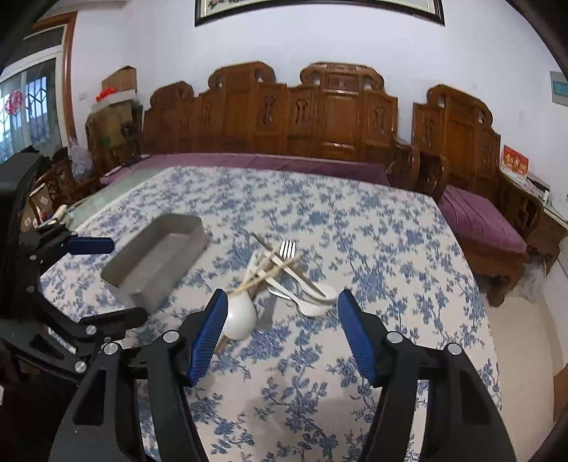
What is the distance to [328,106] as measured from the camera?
1139mm

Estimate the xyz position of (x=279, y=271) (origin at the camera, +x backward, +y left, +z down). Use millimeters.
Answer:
(-362, 6, 53)

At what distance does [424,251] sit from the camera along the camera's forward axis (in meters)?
0.40

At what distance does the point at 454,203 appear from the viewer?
0.77m

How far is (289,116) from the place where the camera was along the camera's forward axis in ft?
4.04

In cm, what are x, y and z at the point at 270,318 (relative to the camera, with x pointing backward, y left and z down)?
(-29.0, 1.7, 10.9)

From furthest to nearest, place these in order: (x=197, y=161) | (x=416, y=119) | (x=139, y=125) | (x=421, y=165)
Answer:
(x=139, y=125), (x=197, y=161), (x=416, y=119), (x=421, y=165)

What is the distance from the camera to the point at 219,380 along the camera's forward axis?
21.3 cm

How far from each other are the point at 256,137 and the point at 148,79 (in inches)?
55.19

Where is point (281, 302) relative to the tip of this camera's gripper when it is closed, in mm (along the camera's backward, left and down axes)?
(-183, 2, 56)

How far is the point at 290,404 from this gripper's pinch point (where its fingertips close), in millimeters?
159

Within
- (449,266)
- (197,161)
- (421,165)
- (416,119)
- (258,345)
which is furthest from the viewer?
(197,161)

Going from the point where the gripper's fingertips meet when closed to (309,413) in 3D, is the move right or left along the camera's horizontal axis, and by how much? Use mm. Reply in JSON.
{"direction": "right", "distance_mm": 29}

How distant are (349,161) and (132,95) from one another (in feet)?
6.83

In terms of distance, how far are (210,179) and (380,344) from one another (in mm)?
745

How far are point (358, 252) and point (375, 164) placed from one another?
1.00 metres

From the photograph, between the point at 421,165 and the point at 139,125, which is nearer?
the point at 421,165

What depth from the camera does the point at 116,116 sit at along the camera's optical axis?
1316mm

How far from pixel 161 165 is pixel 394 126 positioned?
157.8 cm

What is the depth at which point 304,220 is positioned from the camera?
0.49m

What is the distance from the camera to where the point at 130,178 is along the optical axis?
81.1cm

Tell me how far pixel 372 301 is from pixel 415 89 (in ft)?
4.51

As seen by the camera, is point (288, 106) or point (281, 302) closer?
point (281, 302)

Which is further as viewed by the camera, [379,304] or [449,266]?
[449,266]

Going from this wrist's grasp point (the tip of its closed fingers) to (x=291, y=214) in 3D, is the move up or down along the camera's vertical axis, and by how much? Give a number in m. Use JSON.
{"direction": "up", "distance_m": 0.096}

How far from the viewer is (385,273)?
353 millimetres

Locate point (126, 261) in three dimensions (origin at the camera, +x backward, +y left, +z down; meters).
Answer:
(-0.338, 0.296, 0.040)
